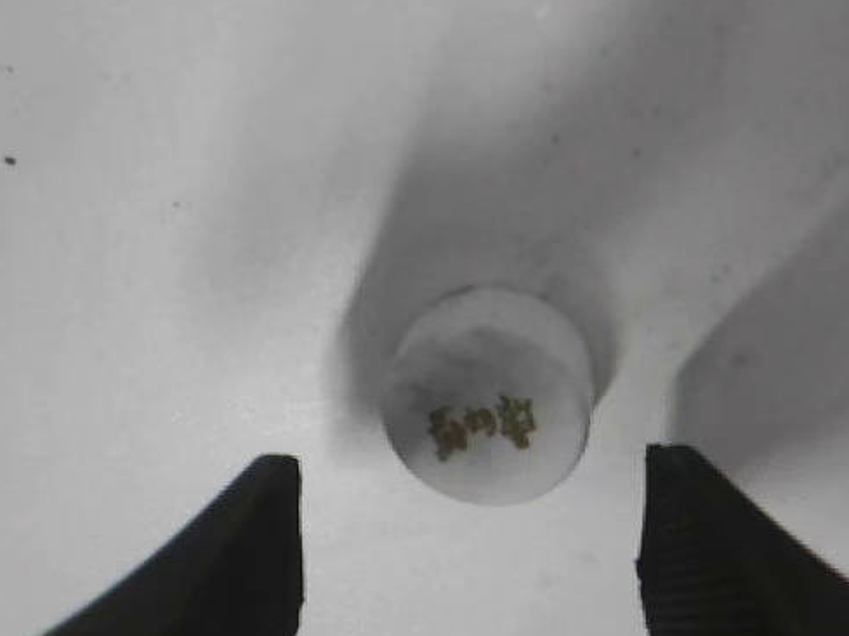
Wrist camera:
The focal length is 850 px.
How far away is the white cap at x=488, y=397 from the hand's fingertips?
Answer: 2cm.
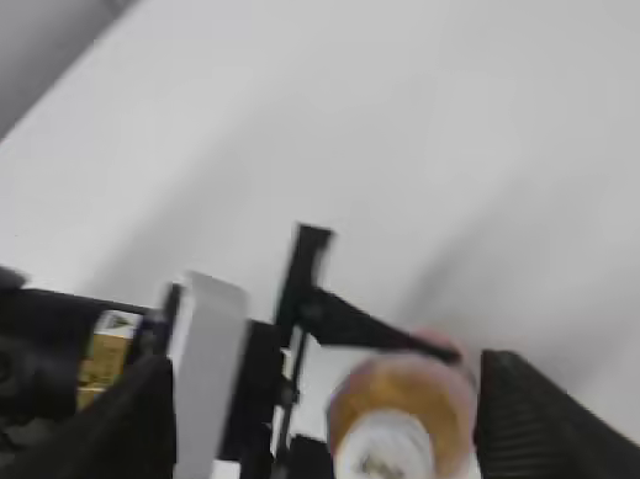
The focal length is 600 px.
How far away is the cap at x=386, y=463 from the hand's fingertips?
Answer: 9cm.
